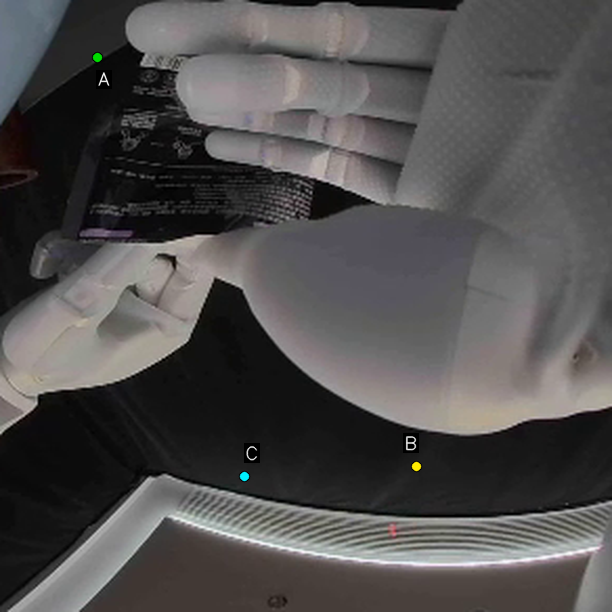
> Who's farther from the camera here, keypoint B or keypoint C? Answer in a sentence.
Keypoint C is the farther one.
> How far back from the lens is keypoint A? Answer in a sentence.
Its depth is about 7 inches.
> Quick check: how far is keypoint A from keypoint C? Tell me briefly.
Somewhere around 55 inches.
